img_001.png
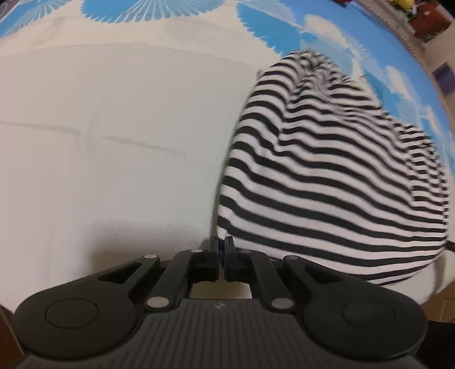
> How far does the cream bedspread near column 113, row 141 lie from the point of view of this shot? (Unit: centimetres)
approximately 18.3 centimeters
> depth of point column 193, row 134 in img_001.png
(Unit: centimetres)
approximately 20.6 centimeters
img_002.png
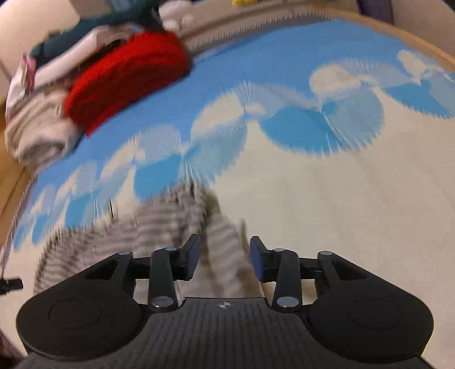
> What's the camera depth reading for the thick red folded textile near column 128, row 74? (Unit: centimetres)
approximately 67.2 centimeters
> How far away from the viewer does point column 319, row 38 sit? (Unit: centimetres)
approximately 59.1 centimeters
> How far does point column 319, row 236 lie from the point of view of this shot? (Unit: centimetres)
approximately 23.7 centimeters
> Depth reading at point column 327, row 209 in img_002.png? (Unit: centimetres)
approximately 25.2 centimeters
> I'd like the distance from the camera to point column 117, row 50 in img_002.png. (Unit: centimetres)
approximately 66.8 centimeters
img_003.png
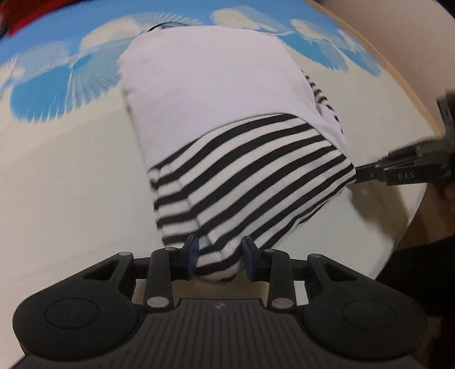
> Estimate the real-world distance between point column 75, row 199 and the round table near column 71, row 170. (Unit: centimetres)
approximately 3.4 centimeters
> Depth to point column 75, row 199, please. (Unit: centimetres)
approximately 17.1 centimeters
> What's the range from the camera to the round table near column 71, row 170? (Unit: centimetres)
approximately 18.1 centimeters
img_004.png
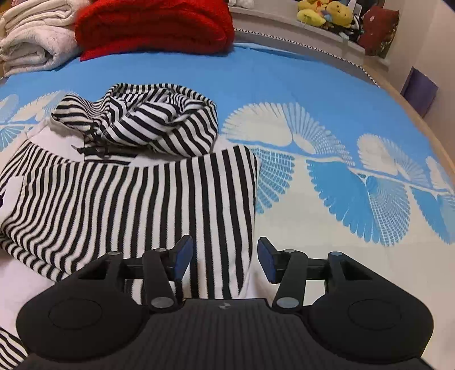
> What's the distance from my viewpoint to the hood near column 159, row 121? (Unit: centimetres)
approximately 26.9 centimeters
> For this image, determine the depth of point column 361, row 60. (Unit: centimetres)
approximately 93.1 centimeters
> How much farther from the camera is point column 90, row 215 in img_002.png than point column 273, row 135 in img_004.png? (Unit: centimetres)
7.8 centimeters
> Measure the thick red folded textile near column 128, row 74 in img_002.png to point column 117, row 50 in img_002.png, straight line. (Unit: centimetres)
approximately 16.1 centimeters
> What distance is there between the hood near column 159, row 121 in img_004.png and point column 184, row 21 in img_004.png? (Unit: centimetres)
approximately 49.7 centimeters
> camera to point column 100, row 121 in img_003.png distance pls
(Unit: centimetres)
approximately 21.4 centimeters
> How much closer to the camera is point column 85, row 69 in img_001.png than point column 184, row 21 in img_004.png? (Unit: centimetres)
31.3 centimeters
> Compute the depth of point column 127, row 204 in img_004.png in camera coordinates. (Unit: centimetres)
approximately 24.8 centimeters
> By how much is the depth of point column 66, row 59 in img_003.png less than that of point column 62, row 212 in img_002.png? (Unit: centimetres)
29.1 centimeters
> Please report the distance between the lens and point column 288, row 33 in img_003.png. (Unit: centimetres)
approximately 46.0 centimeters
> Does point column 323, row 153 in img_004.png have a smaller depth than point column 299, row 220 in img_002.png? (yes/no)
no
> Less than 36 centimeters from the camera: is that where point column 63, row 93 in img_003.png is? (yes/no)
yes
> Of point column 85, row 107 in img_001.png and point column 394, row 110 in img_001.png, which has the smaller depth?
point column 85, row 107 in img_001.png
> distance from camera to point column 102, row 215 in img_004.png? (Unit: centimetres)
approximately 23.3 centimeters
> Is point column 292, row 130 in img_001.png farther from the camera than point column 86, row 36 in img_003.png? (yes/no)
no
